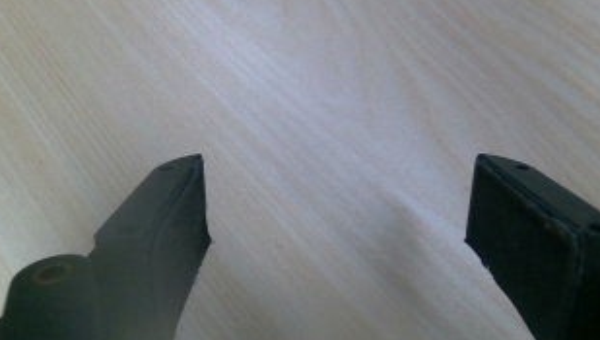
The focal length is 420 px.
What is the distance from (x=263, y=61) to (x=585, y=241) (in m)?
0.122

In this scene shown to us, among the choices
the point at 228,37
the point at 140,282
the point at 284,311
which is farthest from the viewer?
the point at 228,37

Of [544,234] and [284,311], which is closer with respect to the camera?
[544,234]

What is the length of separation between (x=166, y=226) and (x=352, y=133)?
0.091 meters

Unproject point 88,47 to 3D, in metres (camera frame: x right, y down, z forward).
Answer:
(-0.083, -0.048, 0.163)

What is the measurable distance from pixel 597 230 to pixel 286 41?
0.398ft

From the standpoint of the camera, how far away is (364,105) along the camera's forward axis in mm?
154

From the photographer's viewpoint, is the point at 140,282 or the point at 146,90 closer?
the point at 140,282

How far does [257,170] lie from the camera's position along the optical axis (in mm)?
151

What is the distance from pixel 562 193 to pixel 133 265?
7.7cm

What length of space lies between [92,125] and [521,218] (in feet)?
0.473

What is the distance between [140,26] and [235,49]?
0.130ft

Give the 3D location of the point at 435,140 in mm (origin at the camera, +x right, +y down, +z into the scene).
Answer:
(48, -10, 150)

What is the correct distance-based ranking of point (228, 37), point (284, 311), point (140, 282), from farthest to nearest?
point (228, 37) → point (284, 311) → point (140, 282)

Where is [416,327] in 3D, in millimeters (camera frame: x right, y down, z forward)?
(38, 51, 138)

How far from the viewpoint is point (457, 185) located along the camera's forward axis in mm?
147

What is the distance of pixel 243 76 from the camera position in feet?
0.518

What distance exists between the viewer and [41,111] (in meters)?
0.158

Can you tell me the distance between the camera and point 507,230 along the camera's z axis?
8.5 cm

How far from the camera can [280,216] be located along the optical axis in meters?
0.147

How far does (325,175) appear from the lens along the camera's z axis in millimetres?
149

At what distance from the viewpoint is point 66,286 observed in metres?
0.061

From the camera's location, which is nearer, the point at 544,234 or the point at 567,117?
the point at 544,234
